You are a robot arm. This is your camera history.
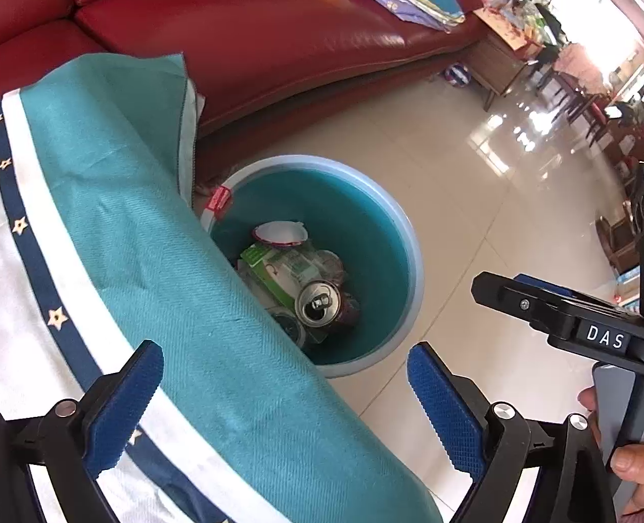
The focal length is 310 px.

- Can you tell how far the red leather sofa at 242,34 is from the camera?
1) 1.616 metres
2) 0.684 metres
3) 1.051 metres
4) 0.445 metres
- 4
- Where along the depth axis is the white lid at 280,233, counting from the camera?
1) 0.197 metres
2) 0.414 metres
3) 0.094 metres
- 2
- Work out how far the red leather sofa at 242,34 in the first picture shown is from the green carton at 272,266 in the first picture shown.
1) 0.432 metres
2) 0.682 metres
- 1
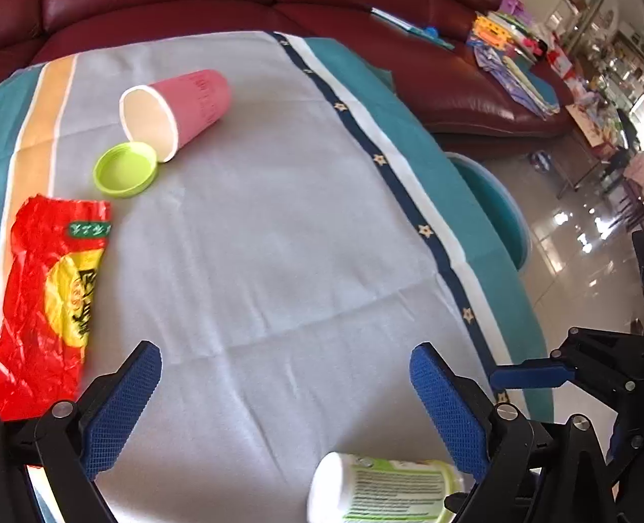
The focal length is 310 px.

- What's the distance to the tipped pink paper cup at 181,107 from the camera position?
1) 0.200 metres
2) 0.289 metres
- 1
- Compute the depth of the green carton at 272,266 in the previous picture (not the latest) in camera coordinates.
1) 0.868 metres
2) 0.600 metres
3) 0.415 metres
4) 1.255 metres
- 3
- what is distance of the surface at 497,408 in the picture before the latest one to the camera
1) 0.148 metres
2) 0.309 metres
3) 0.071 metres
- 3
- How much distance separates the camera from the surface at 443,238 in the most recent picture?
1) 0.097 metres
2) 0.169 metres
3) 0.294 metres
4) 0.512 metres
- 3
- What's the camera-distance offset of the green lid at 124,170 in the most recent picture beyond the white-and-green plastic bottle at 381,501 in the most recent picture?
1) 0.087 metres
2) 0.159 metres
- 1
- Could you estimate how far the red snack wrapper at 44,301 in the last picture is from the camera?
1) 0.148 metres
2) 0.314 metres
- 1
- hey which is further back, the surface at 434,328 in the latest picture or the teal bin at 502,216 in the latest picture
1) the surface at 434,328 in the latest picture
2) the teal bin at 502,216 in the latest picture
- 2
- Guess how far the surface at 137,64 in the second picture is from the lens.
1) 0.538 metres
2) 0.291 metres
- 2
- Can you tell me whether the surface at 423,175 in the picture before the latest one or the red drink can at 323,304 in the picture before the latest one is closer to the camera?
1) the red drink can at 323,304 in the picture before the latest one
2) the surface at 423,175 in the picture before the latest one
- 1
